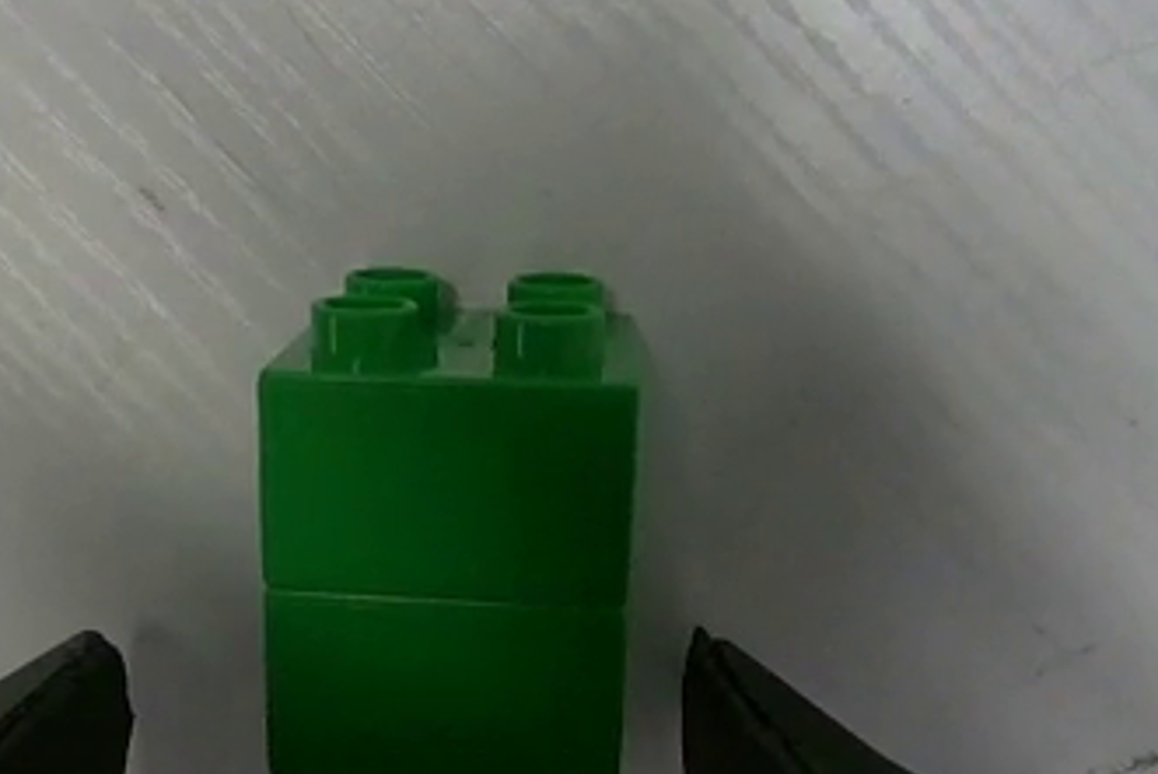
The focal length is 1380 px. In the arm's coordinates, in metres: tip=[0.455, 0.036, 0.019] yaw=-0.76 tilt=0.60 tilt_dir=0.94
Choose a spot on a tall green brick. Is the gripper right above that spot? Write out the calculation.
Tall green brick: pixel (460, 534)
Where the gripper would land: (401, 667)
Gap right in the picture ~ 0.009 m
Gap up in the picture ~ 0.024 m
Picture right, in the arm's axes = (cos(yaw), sin(yaw)) = (cos(-0.76), sin(-0.76)) = (0.725, -0.689)
Picture up, in the arm's axes = (-sin(yaw), cos(yaw)) = (0.689, 0.725)
Move = gap right * picture right + gap up * picture up = 0.009 * (0.725, -0.689) + 0.024 * (0.689, 0.725) = (0.023, 0.011) m
Goal = tip + move = (0.455, 0.036) + (0.023, 0.011) = (0.478, 0.047) m
Length of the move = sqrt(0.023**2 + 0.011**2) = 0.025 m
Lined up (within 0.02 m)? 0.025 >= 0.02, so no
